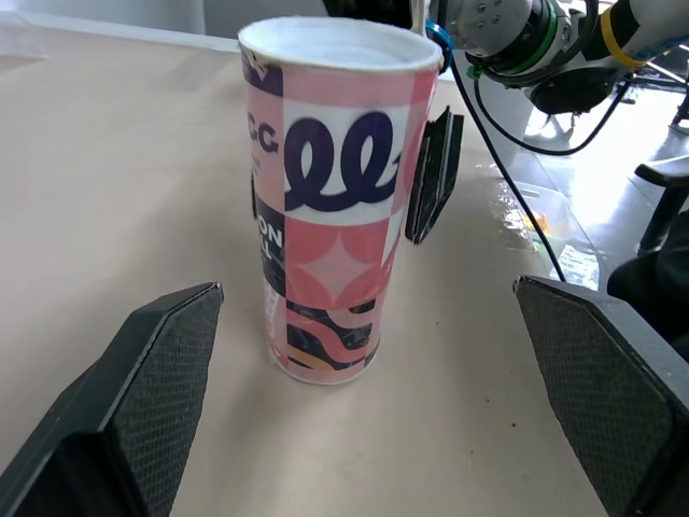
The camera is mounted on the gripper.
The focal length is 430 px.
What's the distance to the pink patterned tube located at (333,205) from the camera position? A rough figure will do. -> 0.14 metres.
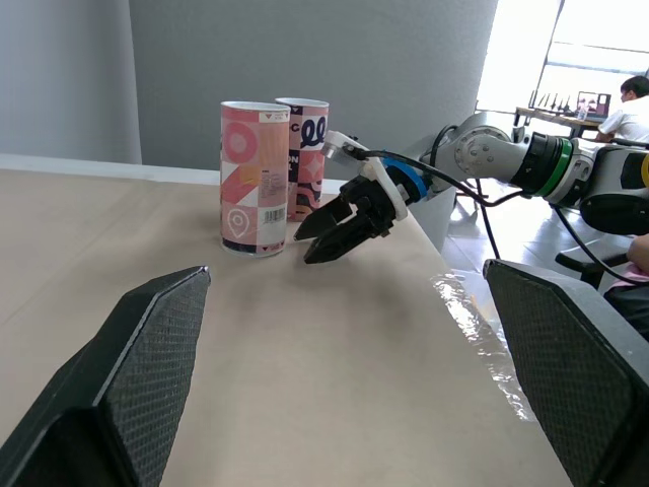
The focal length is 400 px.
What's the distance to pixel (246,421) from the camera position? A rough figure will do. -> 0.23 metres.
